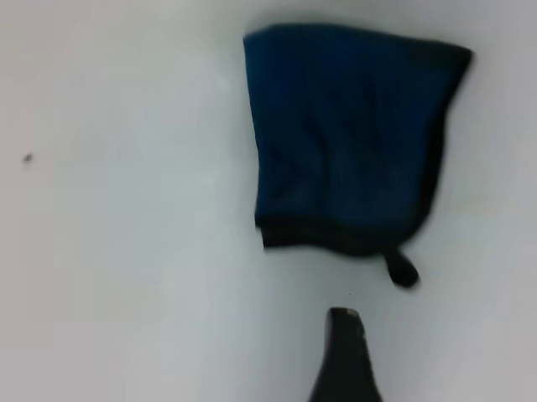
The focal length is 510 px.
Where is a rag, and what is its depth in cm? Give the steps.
Pixel: (343, 142)
Opposite edges: (310, 245), (362, 29)
Size in pixels = √((362 − 310)² + (245 − 29)²) = 222 px
True size ≈ 11.8 cm
Depth = focal length × true size / size in pixels = 510 × 11.8 / 222 = 27.1 cm
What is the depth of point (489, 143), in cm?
28.7
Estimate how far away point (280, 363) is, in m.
0.327
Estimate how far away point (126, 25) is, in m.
0.249
